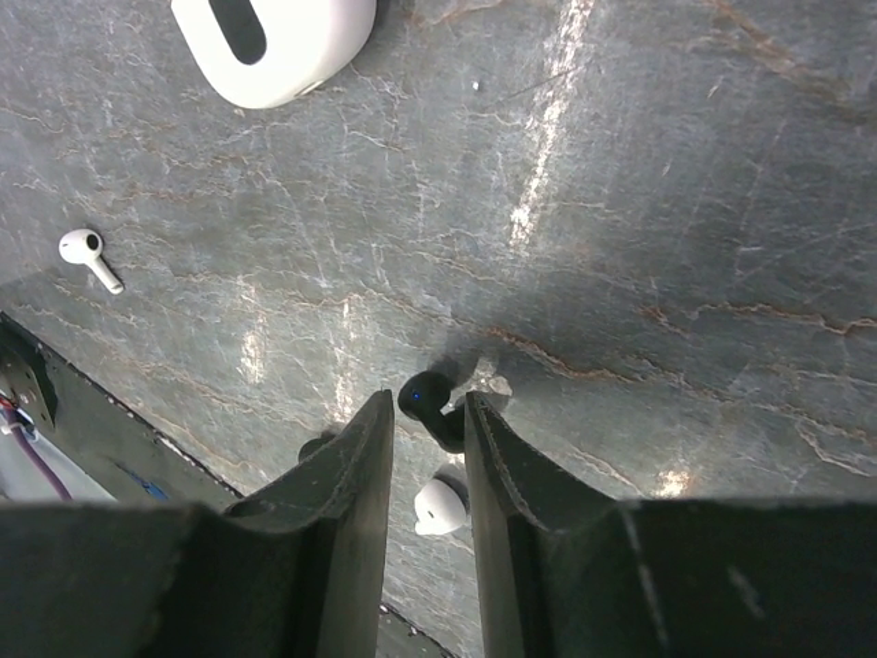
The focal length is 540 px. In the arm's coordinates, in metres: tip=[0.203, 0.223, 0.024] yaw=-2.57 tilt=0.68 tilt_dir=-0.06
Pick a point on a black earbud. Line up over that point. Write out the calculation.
Black earbud: pixel (425, 394)
Spot straight below the gripper: (448, 387)
Offset right in the picture ≈ -0.005 m
Offset up in the picture ≈ -0.003 m
Picture right, in the arm's axes = (cos(yaw), sin(yaw)) = (cos(-2.57), sin(-2.57)) = (-0.841, -0.541)
Picture up, in the arm's axes = (-sin(yaw), cos(yaw)) = (0.541, -0.841)
Move = offset right × picture right + offset up × picture up = -0.005 × (-0.841, -0.541) + (-0.003) × (0.541, -0.841) = (0.003, 0.005) m
Goal = tip + move = (0.203, 0.223) + (0.003, 0.005) = (0.206, 0.228) m
Distance to move = √(0.003² + 0.005²) = 0.006 m
Lined up to begin with (within 0.02 m)? 0.006 < 0.02, so yes
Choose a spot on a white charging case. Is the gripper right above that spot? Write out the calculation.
White charging case: pixel (263, 51)
Spot straight below the gripper: (448, 387)
Offset right in the picture ≈ -0.034 m
Offset up in the picture ≈ 0.087 m
Picture right, in the arm's axes = (cos(yaw), sin(yaw)) = (cos(-2.57), sin(-2.57)) = (-0.841, -0.541)
Picture up, in the arm's axes = (-sin(yaw), cos(yaw)) = (0.541, -0.841)
Move = offset right × picture right + offset up × picture up = -0.034 × (-0.841, -0.541) + 0.087 × (0.541, -0.841) = (0.076, -0.055) m
Goal = tip + move = (0.203, 0.223) + (0.076, -0.055) = (0.279, 0.168) m
Distance to move = √(0.076² + (-0.055)²) = 0.094 m
Lined up (within 0.02 m)? 0.094 ≥ 0.02, so no
